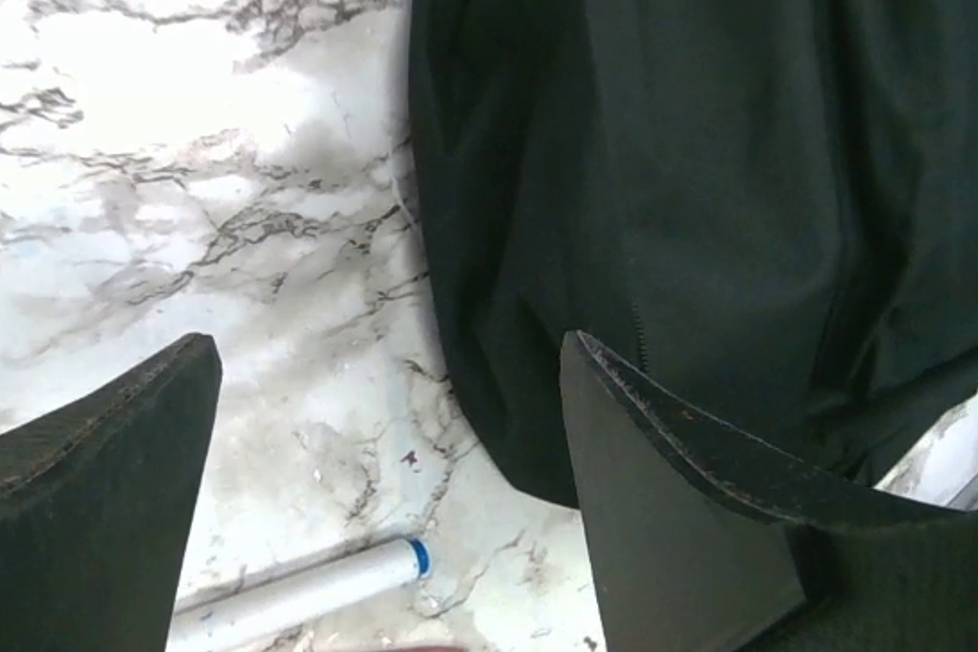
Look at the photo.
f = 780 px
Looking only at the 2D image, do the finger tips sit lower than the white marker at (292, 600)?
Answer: No.
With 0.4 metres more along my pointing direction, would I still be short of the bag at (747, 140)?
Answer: no
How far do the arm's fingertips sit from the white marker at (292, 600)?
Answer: 14.2 centimetres, roughly.
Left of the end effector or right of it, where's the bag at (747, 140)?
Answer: Easy: right.
